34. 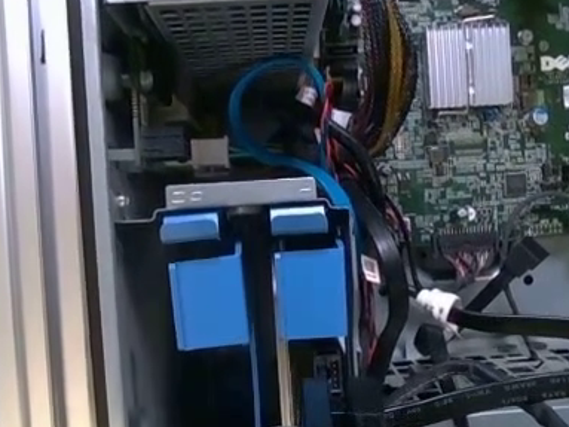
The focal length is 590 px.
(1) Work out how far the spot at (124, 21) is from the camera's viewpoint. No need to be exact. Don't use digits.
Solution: Seventeen centimetres.
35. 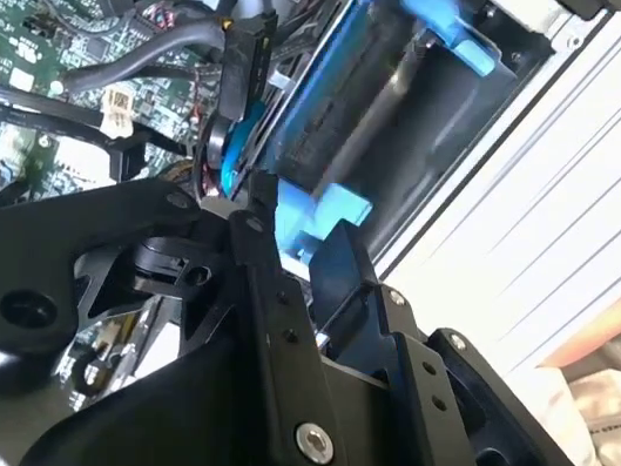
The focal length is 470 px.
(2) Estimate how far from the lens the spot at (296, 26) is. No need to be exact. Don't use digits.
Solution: Twenty-two centimetres.
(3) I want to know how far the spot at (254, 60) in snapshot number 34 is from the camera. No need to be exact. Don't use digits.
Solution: Twenty-two centimetres.
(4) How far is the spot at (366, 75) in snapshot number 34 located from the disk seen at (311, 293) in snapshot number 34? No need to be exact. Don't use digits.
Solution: Eleven centimetres.
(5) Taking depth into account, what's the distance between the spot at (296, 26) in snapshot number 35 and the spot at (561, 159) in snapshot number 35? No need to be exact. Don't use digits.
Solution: Twenty-five centimetres.
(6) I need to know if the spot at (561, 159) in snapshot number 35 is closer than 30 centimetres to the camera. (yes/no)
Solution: No.
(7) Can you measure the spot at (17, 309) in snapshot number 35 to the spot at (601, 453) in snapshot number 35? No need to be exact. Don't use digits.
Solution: Sixty-eight centimetres.
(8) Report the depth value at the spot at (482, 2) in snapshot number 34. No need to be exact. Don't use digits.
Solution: Thirty-one centimetres.
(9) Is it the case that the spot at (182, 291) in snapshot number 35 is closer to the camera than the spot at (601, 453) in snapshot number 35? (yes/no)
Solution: Yes.
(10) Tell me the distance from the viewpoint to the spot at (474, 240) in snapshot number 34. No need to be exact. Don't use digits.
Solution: Thirty-one centimetres.
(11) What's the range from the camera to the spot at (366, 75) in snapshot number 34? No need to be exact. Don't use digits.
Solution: Twenty-five centimetres.
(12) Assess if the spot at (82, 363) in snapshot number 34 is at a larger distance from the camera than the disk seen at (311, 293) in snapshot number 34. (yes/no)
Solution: Yes.
